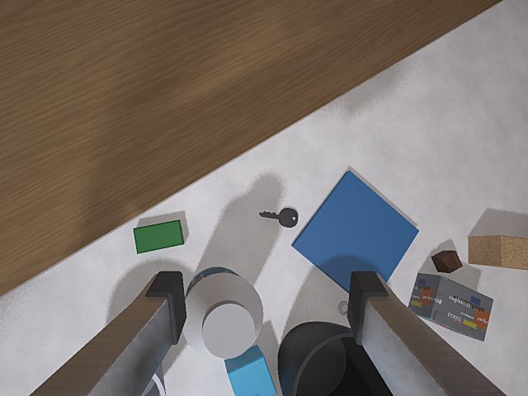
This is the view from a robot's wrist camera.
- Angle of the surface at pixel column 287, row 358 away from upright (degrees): 5°
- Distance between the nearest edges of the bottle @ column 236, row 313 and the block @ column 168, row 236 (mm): 30 mm
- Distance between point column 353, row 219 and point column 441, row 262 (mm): 111 mm
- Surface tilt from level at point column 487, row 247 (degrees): 90°
